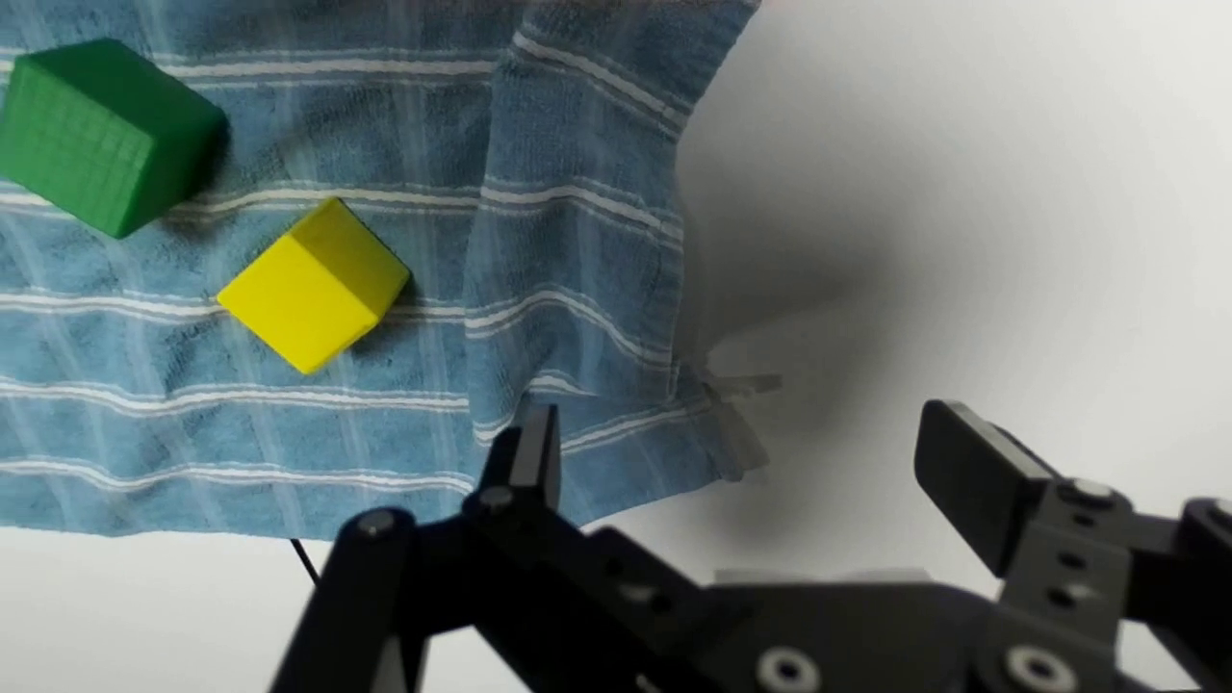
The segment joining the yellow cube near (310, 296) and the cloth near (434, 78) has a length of 10.4cm.
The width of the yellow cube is 6.6cm.
